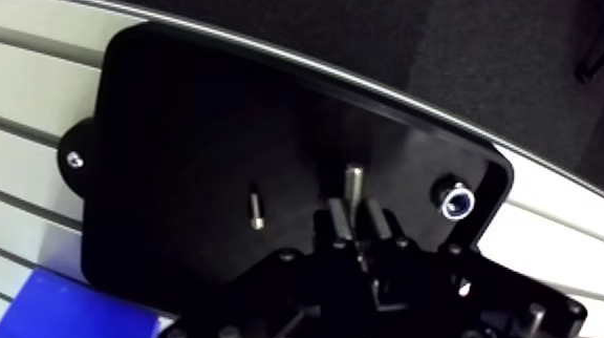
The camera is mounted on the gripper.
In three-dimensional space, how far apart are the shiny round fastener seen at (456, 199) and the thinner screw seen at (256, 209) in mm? 101 mm
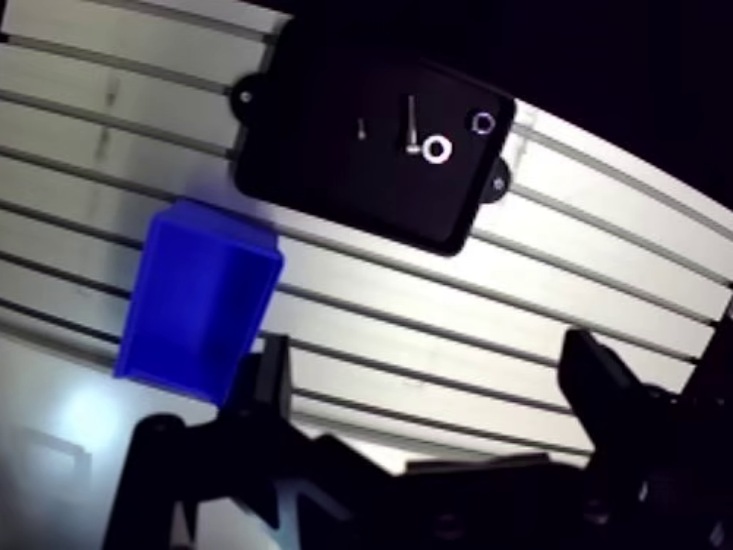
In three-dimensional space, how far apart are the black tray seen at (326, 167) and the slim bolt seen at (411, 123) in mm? 78 mm
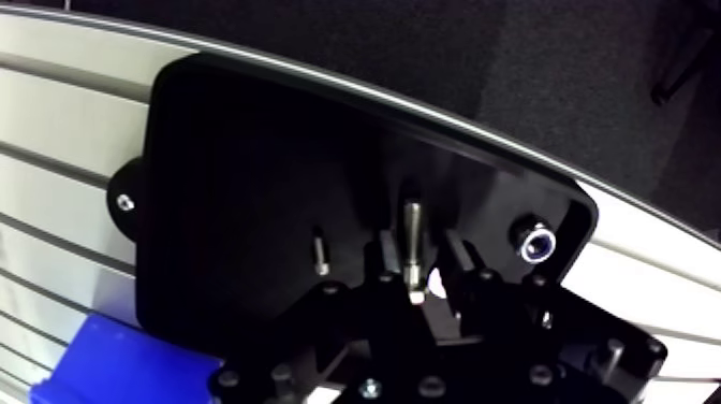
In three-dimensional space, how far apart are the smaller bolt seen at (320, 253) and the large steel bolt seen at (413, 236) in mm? 42 mm
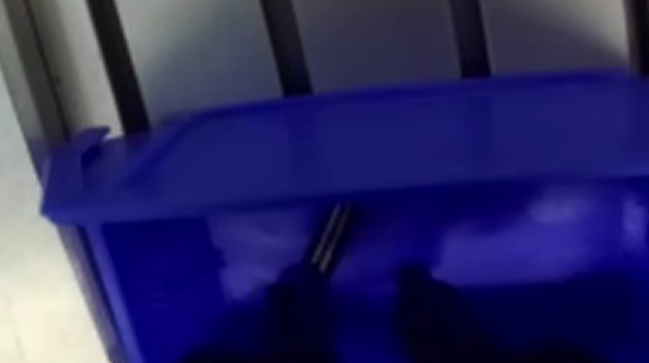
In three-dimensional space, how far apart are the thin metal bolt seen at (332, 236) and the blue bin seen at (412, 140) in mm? 59 mm
